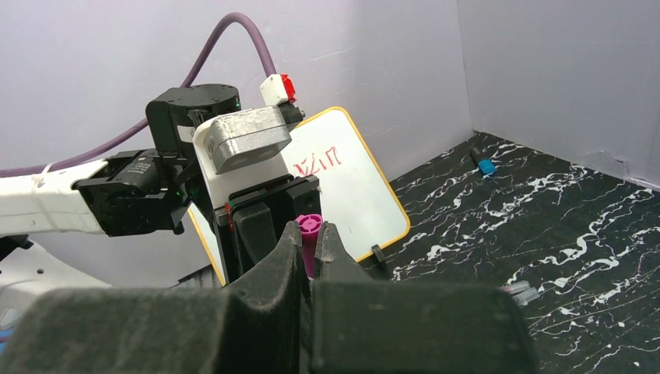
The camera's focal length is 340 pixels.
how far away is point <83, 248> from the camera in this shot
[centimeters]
around 65.4 cm

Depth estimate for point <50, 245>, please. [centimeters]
around 63.1 cm

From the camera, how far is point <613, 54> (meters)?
around 0.522 m

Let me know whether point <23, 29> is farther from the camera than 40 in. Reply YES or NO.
NO

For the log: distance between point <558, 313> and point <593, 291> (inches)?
around 2.4 in

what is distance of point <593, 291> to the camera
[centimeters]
around 45.0 cm

